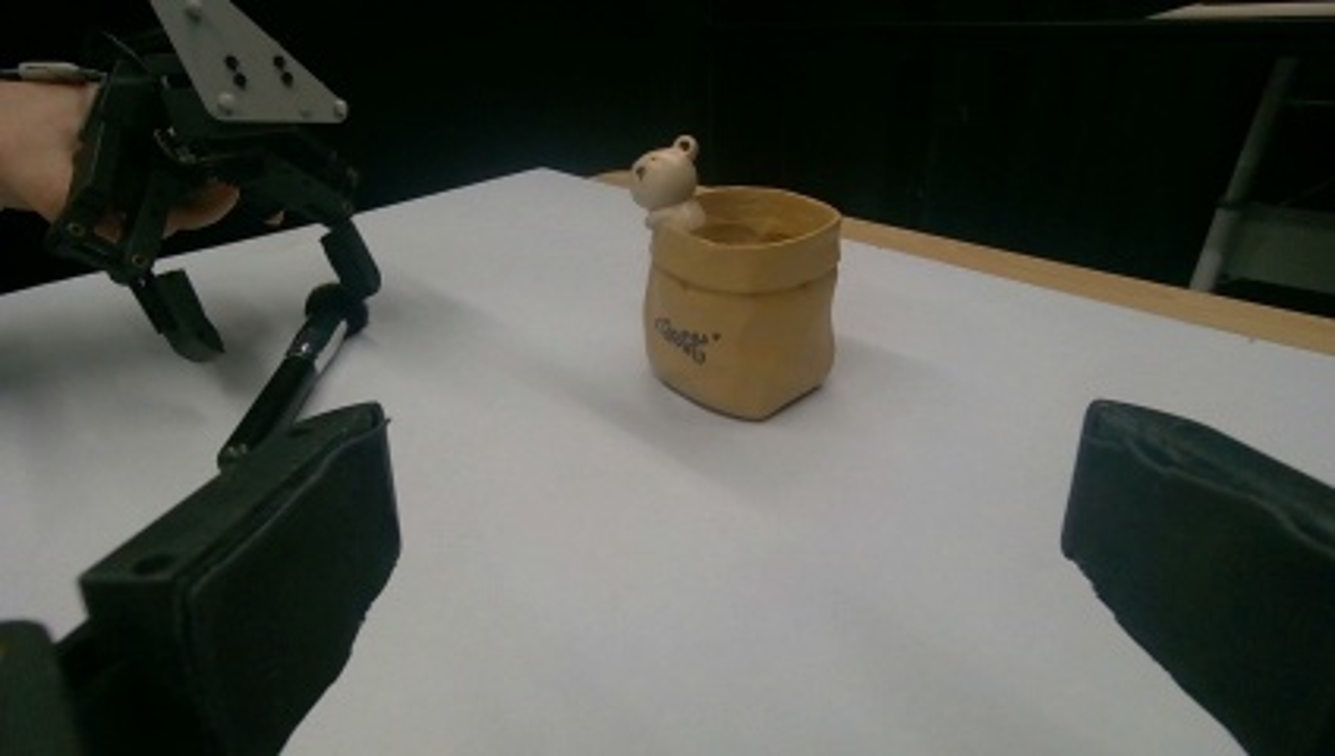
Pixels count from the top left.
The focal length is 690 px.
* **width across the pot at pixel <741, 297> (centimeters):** 7.5
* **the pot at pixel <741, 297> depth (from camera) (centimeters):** 25.8
